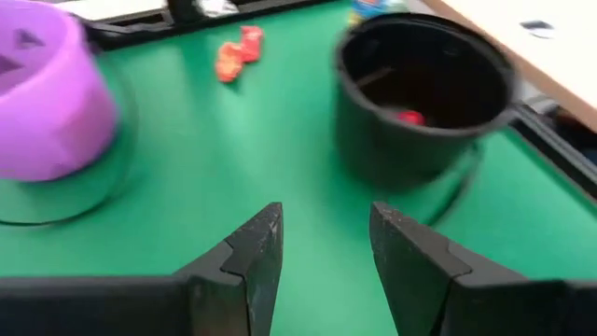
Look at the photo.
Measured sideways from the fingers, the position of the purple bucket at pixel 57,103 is 23.7 cm left.
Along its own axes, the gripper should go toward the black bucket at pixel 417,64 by 13.7 cm right and 4.2 cm up.
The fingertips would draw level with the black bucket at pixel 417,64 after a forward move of 29.8 cm.
